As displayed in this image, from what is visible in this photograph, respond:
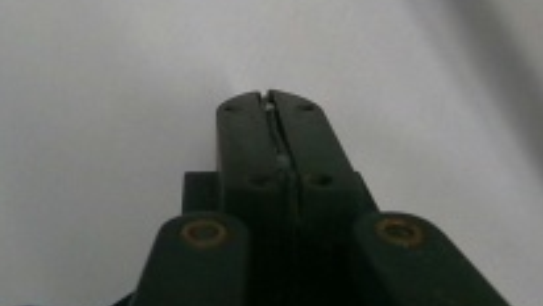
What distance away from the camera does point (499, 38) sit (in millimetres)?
138

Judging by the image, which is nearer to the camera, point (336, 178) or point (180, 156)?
point (336, 178)

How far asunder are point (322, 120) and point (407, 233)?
0.03 metres

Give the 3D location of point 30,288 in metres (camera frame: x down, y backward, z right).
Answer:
(0.030, -0.125, -0.054)

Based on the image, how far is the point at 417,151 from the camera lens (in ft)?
0.44

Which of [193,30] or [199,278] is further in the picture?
[193,30]

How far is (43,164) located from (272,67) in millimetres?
58

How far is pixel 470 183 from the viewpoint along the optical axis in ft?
0.44

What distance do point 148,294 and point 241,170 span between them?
1.08 inches

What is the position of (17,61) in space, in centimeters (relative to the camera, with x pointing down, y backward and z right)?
(-2.2, -13.1, -6.1)

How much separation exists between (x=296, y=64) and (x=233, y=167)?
55 millimetres

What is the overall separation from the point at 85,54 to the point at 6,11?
0.91 inches

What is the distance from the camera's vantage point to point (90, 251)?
12.7cm

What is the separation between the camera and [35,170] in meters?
0.13

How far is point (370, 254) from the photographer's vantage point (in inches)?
2.83

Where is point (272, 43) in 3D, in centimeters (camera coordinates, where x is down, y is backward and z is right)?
(-2.6, -13.5, 0.0)

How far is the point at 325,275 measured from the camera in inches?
3.26

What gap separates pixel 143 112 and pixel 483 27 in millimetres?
82

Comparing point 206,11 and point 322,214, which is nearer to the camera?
point 322,214

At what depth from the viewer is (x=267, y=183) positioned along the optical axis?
0.274 ft

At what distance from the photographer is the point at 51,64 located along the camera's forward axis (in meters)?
0.13
